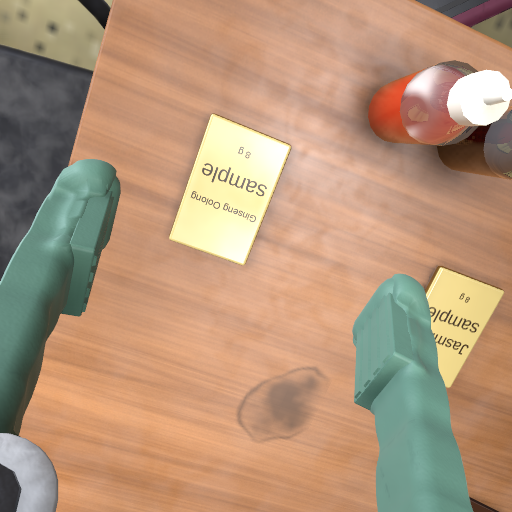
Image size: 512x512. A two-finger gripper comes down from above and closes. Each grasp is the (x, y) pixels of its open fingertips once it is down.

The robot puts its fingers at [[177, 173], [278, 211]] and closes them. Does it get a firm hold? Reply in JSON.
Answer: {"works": true}

